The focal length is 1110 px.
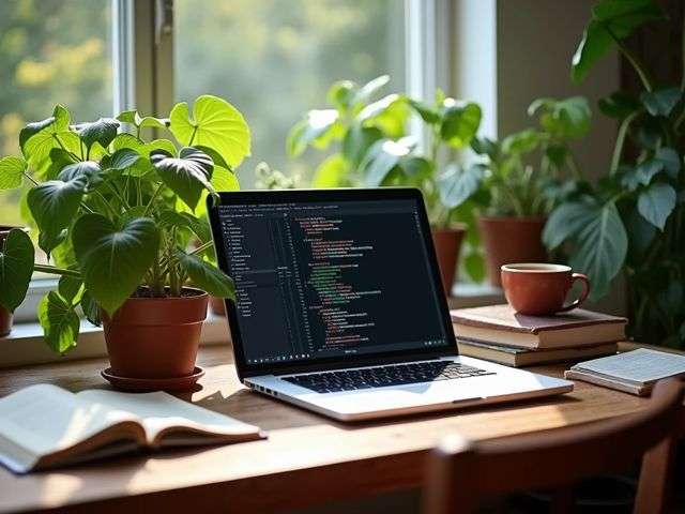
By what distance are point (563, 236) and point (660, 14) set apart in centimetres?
48

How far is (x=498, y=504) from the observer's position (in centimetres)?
221

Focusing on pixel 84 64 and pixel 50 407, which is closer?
pixel 50 407

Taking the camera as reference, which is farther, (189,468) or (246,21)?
(246,21)

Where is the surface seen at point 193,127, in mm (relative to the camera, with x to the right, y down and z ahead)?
(-229, -198, 1700)

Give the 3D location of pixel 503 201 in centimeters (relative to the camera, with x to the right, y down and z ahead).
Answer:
(35, -12, 243)

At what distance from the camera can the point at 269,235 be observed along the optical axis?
66.2 inches

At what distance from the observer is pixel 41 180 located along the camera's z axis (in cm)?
173

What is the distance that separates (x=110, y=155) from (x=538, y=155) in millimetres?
1212

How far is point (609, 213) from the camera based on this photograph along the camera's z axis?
216 centimetres

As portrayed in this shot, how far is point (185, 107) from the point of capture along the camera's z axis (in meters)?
1.68

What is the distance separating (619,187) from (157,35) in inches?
37.9

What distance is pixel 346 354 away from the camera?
1.68 m

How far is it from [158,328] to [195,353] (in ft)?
0.30

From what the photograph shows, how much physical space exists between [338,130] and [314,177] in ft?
0.51

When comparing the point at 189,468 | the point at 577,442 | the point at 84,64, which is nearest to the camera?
the point at 577,442

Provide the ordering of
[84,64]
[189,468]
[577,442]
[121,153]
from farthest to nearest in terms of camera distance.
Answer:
[84,64], [121,153], [189,468], [577,442]

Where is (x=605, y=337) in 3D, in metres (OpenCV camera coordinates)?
(0.44, 0.13, 1.85)

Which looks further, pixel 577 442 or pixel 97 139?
pixel 97 139

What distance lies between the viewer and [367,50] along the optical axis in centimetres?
248

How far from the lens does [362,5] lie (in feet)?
8.04

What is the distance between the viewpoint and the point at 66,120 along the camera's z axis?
5.32ft

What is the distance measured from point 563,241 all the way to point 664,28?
596mm
